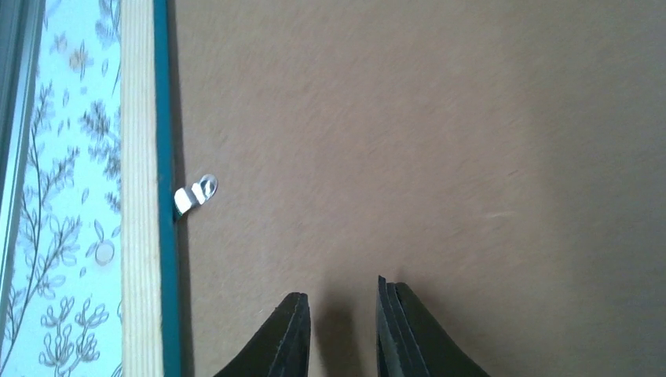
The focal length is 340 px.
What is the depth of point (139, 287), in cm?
10.8
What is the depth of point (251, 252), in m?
0.114
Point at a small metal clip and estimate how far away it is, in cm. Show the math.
Position in the image: (190, 196)
Opposite edges: (175, 205), (217, 181)
Apparent span = √((217 - 175)² + (205 - 181)²) = 48 px
Actual span ≈ 1.7 cm
Depth = focal length × actual span / apparent span = 340 × 1.7 / 48 = 12.0 cm
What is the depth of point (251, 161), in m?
0.120
